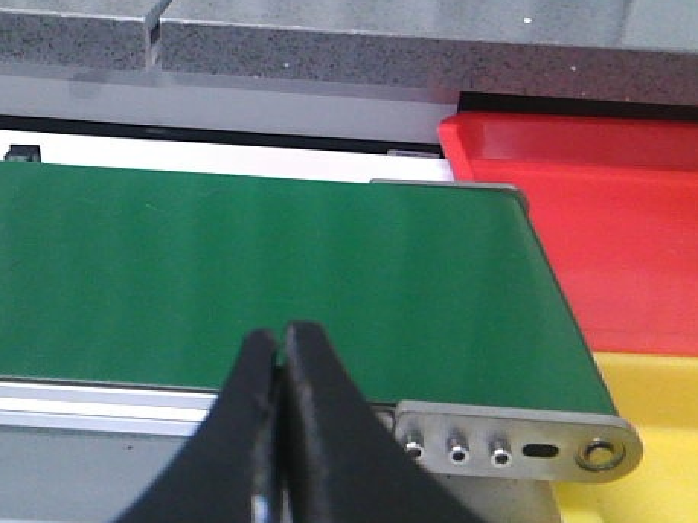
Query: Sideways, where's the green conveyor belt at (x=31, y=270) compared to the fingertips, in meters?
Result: It's 0.103 m left.
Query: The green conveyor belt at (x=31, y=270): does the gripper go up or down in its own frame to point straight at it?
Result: Move down.
